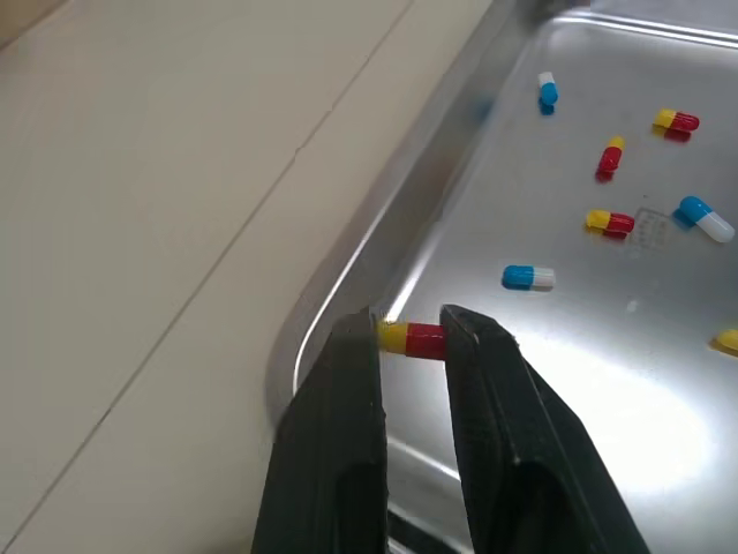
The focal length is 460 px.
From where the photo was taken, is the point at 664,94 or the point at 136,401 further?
the point at 664,94

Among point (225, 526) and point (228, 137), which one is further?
point (228, 137)

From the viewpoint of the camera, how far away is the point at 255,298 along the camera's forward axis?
7.84 inches

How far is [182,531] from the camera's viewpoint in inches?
6.13

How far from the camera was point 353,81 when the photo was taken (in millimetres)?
261

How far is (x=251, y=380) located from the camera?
181 mm

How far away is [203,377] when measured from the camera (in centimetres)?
18.4

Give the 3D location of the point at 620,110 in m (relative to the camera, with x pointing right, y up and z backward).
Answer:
(0.123, 0.083, -0.224)

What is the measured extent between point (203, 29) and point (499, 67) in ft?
0.68

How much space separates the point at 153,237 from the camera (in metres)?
0.23

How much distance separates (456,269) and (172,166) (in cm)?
16.5

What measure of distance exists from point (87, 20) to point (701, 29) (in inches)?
15.93

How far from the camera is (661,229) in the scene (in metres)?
0.19

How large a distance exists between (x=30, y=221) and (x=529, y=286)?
10.13 inches

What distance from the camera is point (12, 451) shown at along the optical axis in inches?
7.11

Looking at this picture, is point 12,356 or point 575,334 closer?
point 575,334

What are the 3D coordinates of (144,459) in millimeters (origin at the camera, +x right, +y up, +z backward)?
(-87, -69, -171)
